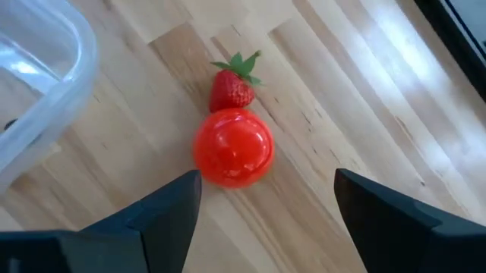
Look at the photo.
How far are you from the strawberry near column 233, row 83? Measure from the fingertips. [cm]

Around 8 centimeters.

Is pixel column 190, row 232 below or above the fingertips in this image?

Below.

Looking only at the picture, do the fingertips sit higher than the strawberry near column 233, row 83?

No.

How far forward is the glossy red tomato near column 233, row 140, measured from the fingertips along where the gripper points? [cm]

Around 4 centimeters.

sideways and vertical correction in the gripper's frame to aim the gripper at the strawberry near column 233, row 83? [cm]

Left 2 centimeters, up 3 centimeters.

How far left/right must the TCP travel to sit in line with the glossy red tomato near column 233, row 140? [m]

Left 0.02 meters.

